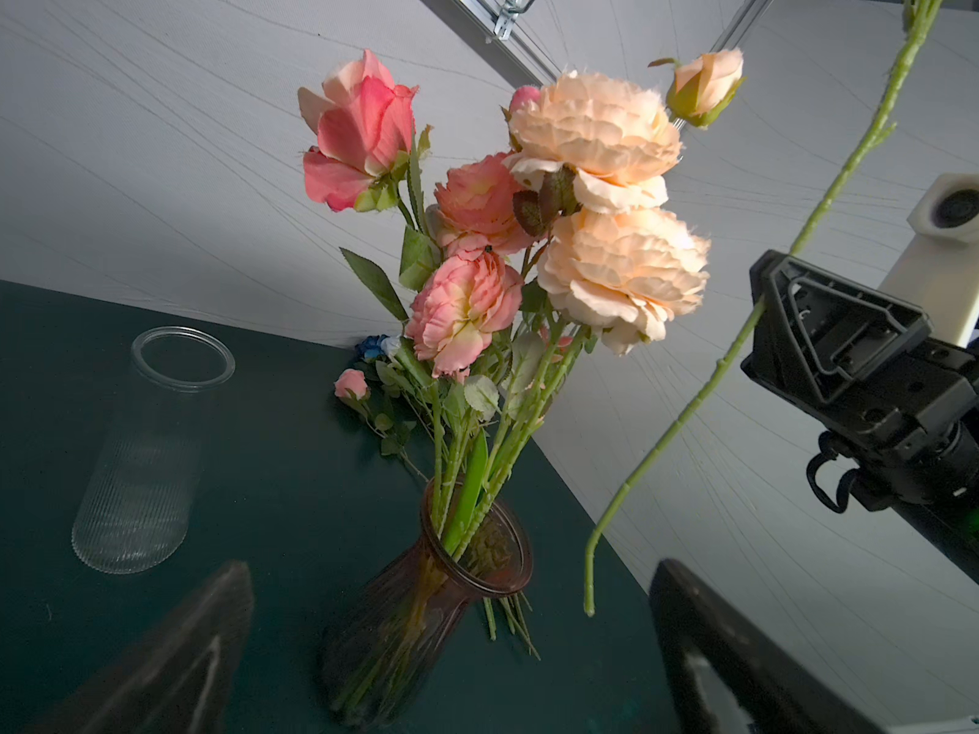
Q1. If crop_x is updated from the rose seen at (620, 273)'s center x to the brown vase's center x, does the crop move toward the left or right?
A1. left

Q2. Suppose a depth sensor read the brown vase as exactly as far away as the rose seen at (620, 273), and the reading for the rose seen at (620, 273) was accurate. Was the reading for the brown vase too high or too low?
A2. too low

Q3. If I exchange the positions of the rose seen at (620, 273) and the brown vase, which way does the brown vase travel in this photo, left or right?
A3. right

Q4. Consider two claims. First: the brown vase is farther from the lens than the rose seen at (620, 273). Second: the rose seen at (620, 273) is farther from the lens than the brown vase. Which one is wrong, the second claim or the first claim?
A4. the second claim

